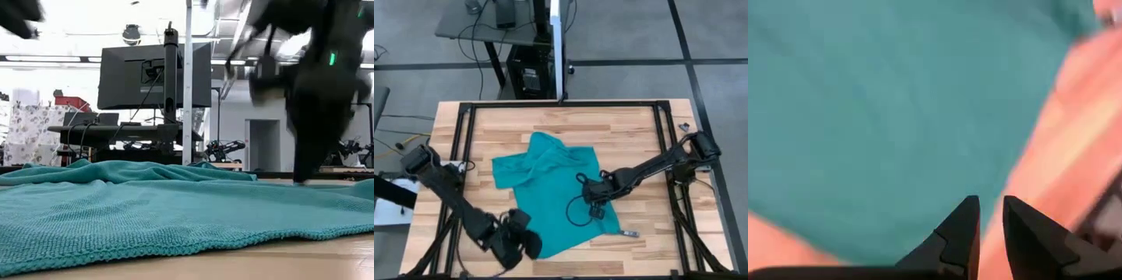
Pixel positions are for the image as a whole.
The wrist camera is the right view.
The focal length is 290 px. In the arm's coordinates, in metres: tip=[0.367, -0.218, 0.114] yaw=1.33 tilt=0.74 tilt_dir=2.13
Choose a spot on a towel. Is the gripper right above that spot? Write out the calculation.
Towel: at (860, 106)
Going straight down, the gripper lands at: (891, 209)
Offset right in the image ≈ -0.027 m
Offset up in the image ≈ 0.075 m
Image right, in the arm's axes = (cos(yaw), sin(yaw)) = (cos(1.33), sin(1.33)) = (0.238, 0.971)
Image up, in the arm's axes = (-sin(yaw), cos(yaw)) = (-0.971, 0.238)
Move = offset right × image right + offset up × image up = -0.027 × (0.238, 0.971) + 0.075 × (-0.971, 0.238) = (-0.079, -0.008) m
Goal = tip + move = (0.367, -0.218) + (-0.079, -0.008) = (0.288, -0.226) m
Length of the move = √((-0.079)² + (-0.008)²) = 0.079 m
Lined up (within 0.02 m)? 0.079 ≥ 0.02, so no
